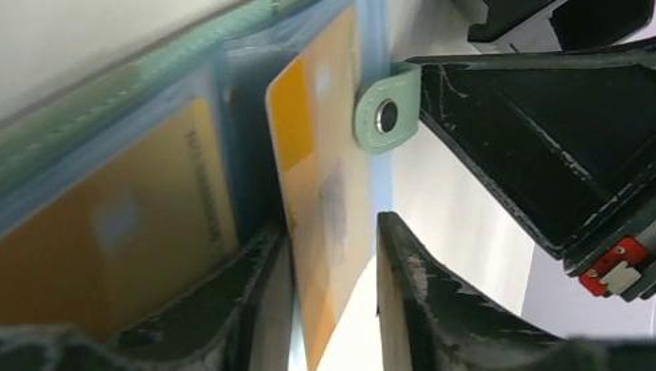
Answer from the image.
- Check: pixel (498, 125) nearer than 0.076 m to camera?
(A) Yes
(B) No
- B
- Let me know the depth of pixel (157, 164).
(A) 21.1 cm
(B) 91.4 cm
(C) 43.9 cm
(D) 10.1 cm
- D
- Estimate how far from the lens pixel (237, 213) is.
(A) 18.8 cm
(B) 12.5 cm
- B
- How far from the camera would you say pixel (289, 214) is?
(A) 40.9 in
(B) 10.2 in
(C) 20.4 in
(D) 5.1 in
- D
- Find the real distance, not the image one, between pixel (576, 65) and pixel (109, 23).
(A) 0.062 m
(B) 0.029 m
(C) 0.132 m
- C
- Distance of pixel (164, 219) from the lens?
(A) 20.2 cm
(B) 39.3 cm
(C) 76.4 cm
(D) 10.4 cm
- D
